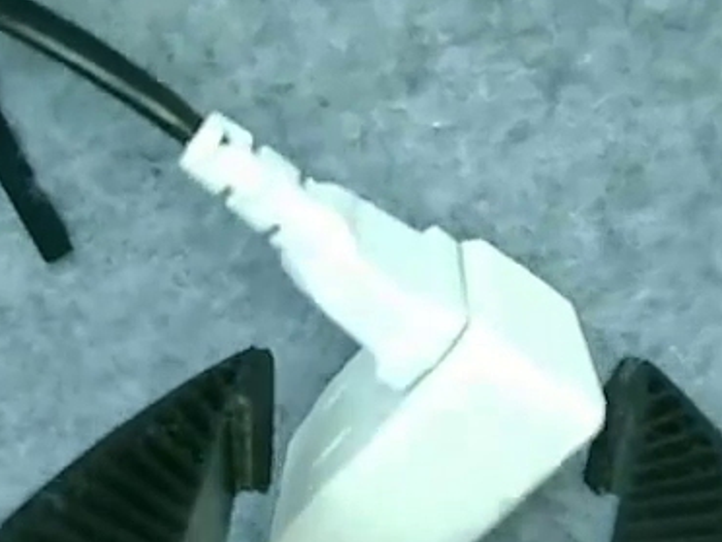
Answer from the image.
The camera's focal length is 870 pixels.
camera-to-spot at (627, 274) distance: 13.1 cm
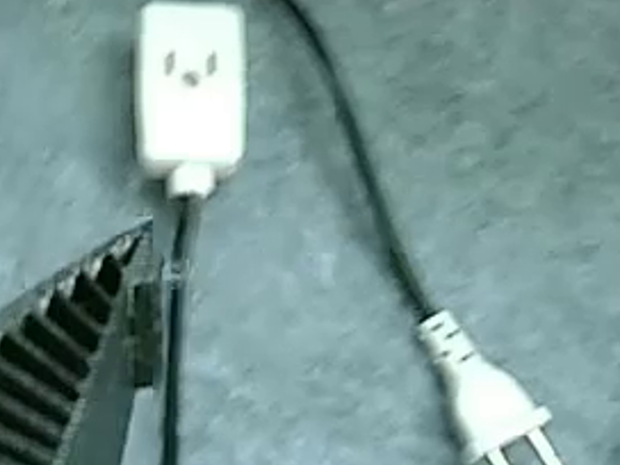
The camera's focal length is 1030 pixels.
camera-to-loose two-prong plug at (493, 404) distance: 28.1 cm
